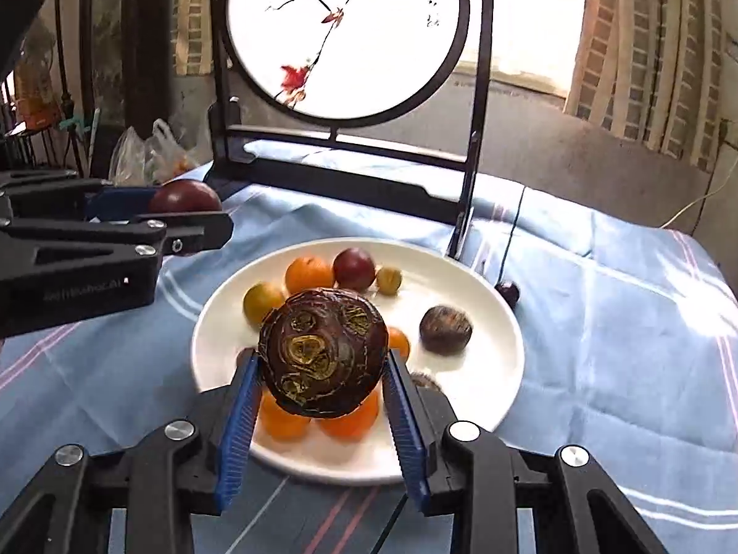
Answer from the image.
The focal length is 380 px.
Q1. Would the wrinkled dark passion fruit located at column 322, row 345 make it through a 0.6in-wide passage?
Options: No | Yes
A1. No

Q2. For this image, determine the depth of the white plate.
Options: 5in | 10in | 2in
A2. 10in

